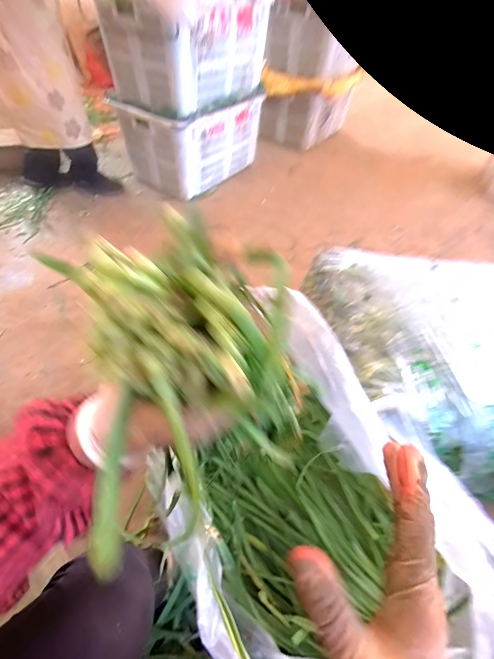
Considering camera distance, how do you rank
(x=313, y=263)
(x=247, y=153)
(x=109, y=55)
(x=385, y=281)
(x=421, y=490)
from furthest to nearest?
(x=247, y=153) → (x=109, y=55) → (x=313, y=263) → (x=385, y=281) → (x=421, y=490)

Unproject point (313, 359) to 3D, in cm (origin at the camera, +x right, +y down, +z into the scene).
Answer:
(9.5, 4.1, 45.8)

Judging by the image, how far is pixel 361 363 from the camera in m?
0.65

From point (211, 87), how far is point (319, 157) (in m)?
0.82

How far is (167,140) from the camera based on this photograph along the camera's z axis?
1.28 metres

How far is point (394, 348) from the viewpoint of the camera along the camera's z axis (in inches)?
25.38

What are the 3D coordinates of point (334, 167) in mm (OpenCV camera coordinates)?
(486, -908, 1727)

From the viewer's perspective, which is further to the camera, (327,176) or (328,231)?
(327,176)

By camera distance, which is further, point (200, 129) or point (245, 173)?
point (245, 173)

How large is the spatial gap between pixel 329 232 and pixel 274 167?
55.7 centimetres

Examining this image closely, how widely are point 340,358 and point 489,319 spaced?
0.48m

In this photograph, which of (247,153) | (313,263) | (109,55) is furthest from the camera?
(247,153)

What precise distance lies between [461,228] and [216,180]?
1180mm

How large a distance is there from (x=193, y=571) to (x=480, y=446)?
0.55 meters

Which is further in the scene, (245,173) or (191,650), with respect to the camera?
(245,173)

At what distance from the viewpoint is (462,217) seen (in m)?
1.50

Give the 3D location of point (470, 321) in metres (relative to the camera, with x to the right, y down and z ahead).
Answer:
(0.488, -0.020, 0.690)

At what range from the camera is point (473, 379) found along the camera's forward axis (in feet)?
2.07

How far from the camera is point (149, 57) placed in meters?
1.11

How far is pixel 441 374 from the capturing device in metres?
0.62

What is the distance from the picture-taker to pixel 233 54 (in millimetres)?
1171

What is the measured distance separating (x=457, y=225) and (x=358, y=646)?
67.90 inches

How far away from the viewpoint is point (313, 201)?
1527mm
